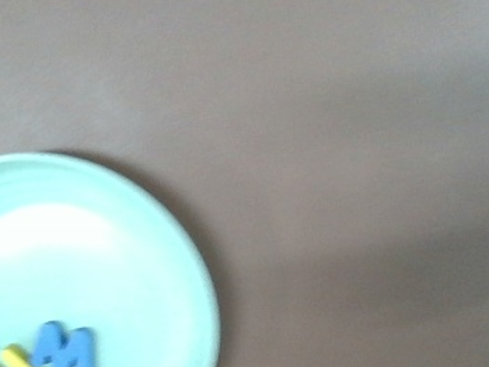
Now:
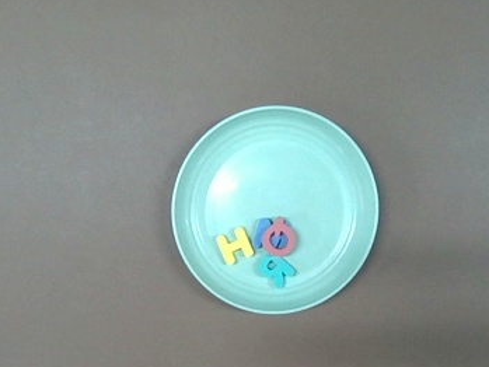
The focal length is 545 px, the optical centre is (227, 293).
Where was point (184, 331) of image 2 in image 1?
out of view
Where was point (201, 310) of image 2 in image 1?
out of view
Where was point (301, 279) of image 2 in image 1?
out of view
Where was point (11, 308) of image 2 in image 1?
out of view
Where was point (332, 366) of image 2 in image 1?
out of view
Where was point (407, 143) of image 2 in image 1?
[255, 174]
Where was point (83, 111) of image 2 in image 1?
out of view
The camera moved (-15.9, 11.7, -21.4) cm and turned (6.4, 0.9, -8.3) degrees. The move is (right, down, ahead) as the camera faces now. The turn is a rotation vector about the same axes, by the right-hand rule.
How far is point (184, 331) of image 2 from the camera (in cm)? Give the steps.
Same point in image 1: out of view, so can't triangulate
Depth ≈ 57.8 cm
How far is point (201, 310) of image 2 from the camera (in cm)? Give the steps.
Same point in image 1: out of view, so can't triangulate
Depth ≈ 57.3 cm
